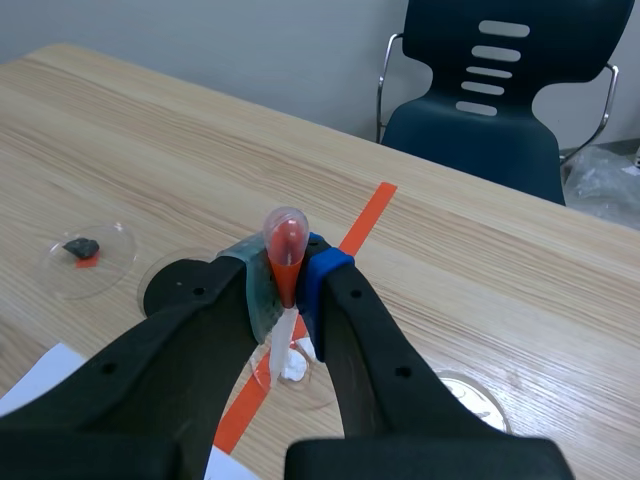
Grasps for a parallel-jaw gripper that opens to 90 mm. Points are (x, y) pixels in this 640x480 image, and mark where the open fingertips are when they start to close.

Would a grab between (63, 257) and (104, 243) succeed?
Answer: Yes

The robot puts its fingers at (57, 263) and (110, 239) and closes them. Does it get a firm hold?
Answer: Yes

